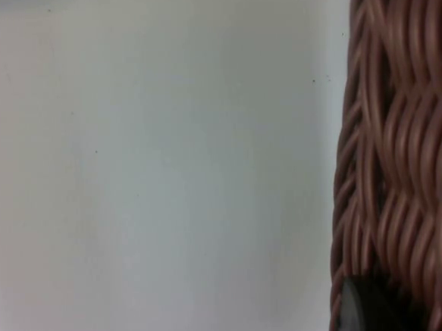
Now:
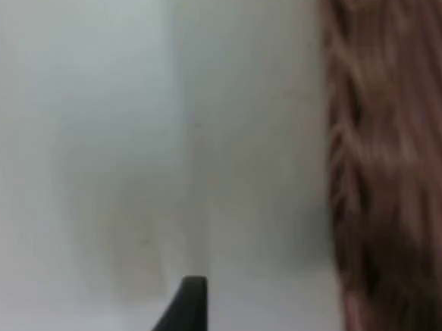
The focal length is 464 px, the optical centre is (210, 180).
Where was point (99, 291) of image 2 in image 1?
out of view
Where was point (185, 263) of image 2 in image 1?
out of view
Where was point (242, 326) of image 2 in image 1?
out of view
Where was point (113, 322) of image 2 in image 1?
out of view
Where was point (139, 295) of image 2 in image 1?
out of view
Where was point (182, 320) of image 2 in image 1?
on the gripper
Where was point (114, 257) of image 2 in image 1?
out of view
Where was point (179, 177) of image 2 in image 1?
out of view
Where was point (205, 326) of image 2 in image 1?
on the gripper
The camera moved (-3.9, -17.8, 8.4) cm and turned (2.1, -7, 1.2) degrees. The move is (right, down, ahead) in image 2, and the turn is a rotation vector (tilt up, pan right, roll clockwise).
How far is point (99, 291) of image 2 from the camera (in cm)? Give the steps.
Match in image 1: out of view, so can't triangulate
Estimated depth: about 12.9 cm
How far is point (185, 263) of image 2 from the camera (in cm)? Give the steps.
Match in image 1: out of view, so can't triangulate
Estimated depth: about 13.7 cm
